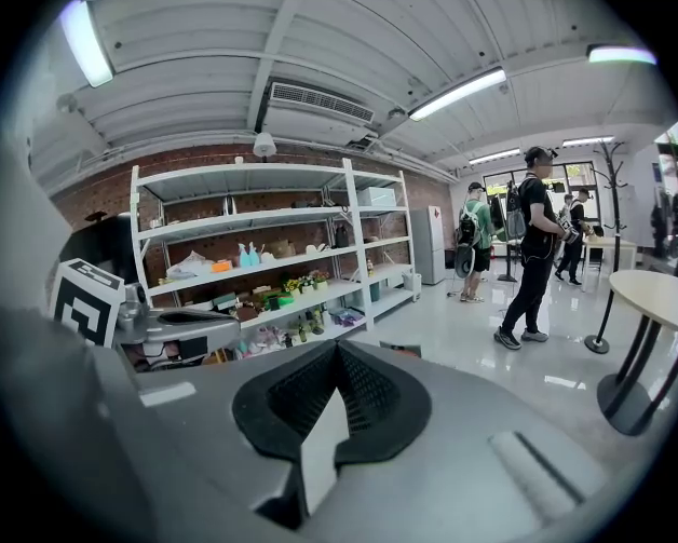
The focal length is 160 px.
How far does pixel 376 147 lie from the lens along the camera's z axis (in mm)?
2114

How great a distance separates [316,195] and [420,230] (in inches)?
74.41

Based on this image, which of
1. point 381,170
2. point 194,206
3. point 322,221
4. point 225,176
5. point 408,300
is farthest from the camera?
point 381,170

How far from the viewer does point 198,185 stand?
1055mm

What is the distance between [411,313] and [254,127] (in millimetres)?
2971

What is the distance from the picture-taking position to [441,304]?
2.00 metres

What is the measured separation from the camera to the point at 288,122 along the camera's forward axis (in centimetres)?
134.3

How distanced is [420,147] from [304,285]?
3.54 meters

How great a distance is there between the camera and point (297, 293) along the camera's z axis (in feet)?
5.17

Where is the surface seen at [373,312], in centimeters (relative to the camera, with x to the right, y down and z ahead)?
(39.3, 47.7, 184.8)

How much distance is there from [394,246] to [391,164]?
161.3 centimetres

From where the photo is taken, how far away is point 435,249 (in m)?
2.65

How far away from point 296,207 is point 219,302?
109.7cm

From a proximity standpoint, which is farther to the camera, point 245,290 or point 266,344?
point 245,290

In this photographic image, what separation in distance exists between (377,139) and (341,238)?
1.74 meters

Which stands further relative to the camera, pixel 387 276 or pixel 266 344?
pixel 387 276

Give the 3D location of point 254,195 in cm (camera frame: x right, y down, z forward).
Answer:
(-94.0, -83.3, 160.1)

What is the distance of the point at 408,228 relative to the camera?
2.07 metres

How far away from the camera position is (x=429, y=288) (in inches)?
104.51

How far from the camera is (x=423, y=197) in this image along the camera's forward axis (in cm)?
341.0

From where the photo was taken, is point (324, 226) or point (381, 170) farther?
point (381, 170)

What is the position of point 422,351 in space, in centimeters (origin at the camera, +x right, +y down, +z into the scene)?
(73.4, 70.8, 127.2)

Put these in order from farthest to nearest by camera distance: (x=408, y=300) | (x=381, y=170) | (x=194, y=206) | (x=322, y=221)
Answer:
(x=381, y=170)
(x=408, y=300)
(x=322, y=221)
(x=194, y=206)
